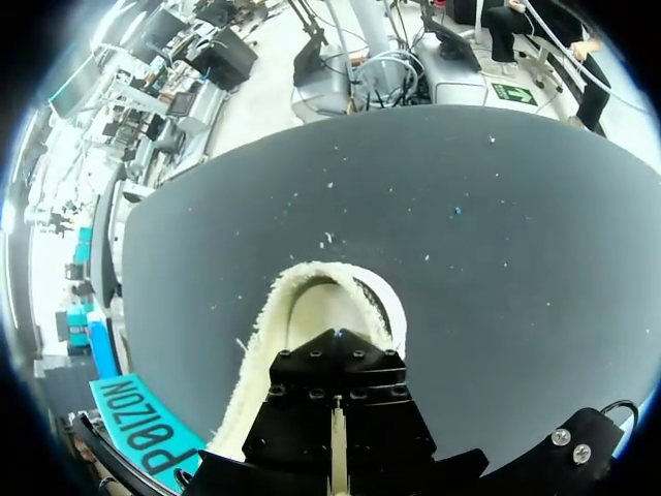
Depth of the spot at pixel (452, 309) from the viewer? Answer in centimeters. 11.8
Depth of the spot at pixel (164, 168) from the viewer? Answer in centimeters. 155.3
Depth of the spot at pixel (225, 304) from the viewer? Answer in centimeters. 18.0
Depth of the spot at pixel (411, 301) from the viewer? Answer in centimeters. 12.7
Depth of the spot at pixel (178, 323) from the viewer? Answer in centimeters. 21.2
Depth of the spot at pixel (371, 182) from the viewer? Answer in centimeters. 14.2
